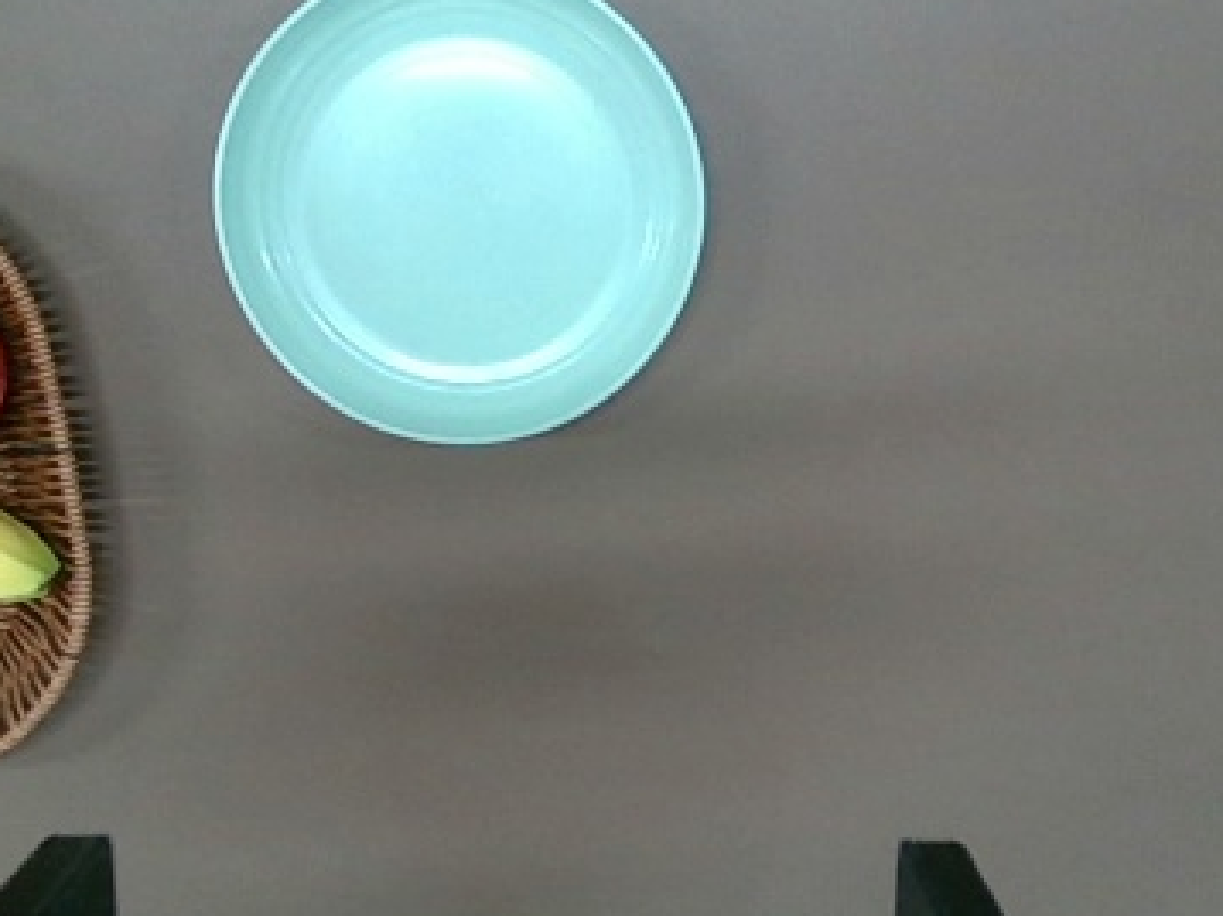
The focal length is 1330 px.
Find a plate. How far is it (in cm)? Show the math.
Position in the image: (459, 179)
Edge pixels: (216, 198), (702, 198)
Size in the image = 702 - 216 = 486 px
Real size ≈ 19.6 cm
Depth = focal length · real size / size in the image = 1330 · 19.6 / 486 = 53.6 cm
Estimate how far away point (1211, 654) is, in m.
0.59
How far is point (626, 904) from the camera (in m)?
0.62
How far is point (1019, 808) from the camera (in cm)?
60.9
